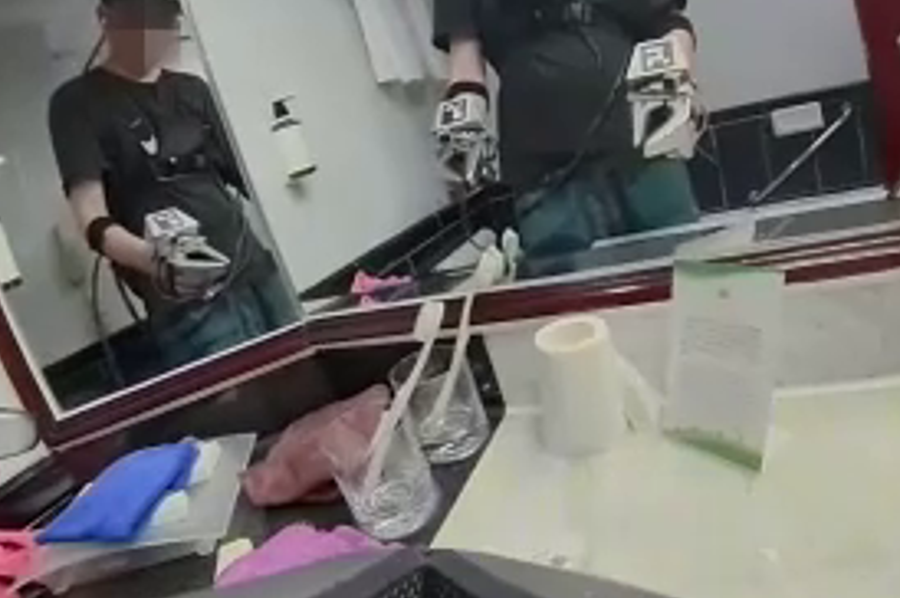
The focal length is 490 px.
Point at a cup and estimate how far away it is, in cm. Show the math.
Position in the image: (402, 497)
Edge pixels: (343, 490), (426, 459)
Apparent size = √((426 - 343)² + (490 - 459)²) = 89 px
Real size ≈ 7.1 cm
Depth = focal length × real size / apparent size = 490 × 7.1 / 89 = 39.1 cm
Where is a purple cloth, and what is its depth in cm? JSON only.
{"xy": [300, 547], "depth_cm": 36.3}
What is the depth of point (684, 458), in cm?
35.5
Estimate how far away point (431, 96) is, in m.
1.590
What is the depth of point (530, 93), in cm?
95.9
